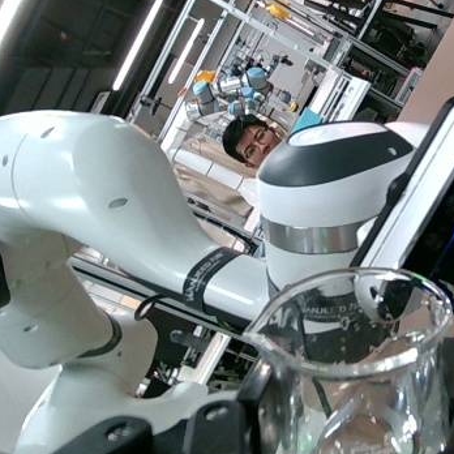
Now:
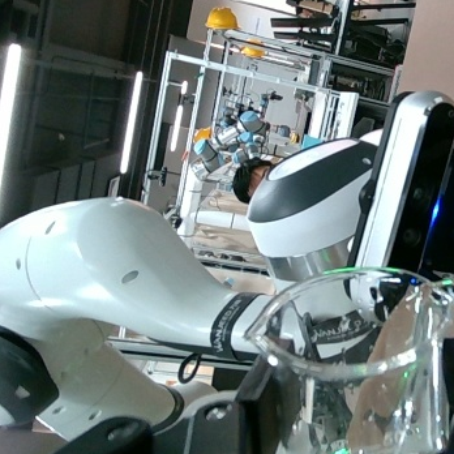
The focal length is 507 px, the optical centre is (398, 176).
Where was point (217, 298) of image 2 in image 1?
[199, 247]
